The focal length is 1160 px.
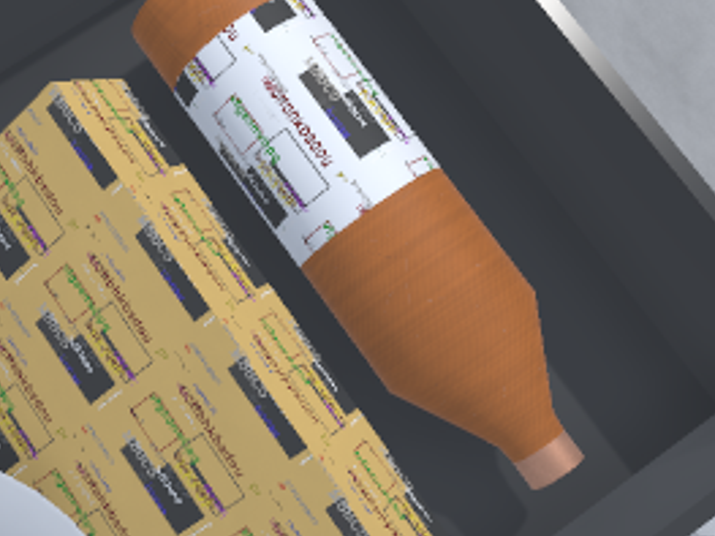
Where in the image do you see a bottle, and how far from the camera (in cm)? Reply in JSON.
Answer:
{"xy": [357, 199], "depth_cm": 56.5}

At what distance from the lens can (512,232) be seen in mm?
672

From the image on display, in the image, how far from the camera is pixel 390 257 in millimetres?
563

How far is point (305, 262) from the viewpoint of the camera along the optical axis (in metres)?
0.589

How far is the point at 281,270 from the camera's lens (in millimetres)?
644

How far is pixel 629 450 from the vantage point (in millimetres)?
658

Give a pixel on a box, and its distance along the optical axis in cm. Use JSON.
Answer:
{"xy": [153, 439], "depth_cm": 47.5}

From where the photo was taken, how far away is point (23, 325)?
0.488 meters

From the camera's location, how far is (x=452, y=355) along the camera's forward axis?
561 mm
